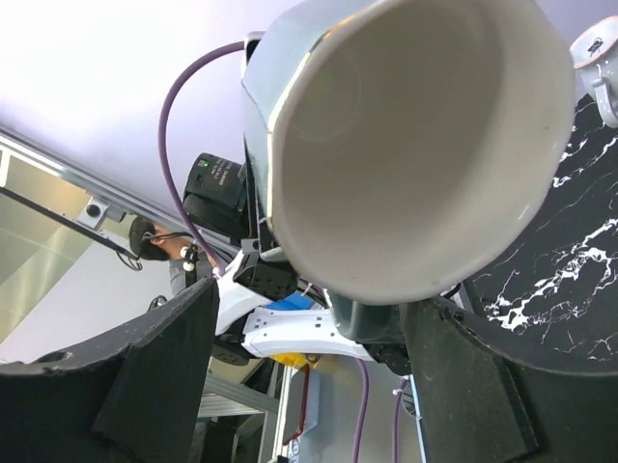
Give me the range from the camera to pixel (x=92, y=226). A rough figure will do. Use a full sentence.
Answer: The range from the camera to pixel (x=92, y=226) is 73 centimetres.
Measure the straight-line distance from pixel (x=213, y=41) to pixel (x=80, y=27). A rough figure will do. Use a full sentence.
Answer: The actual distance between pixel (x=213, y=41) and pixel (x=80, y=27) is close to 20 centimetres.
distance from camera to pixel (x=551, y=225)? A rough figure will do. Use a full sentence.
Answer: The distance between the lens and pixel (x=551, y=225) is 48 centimetres.
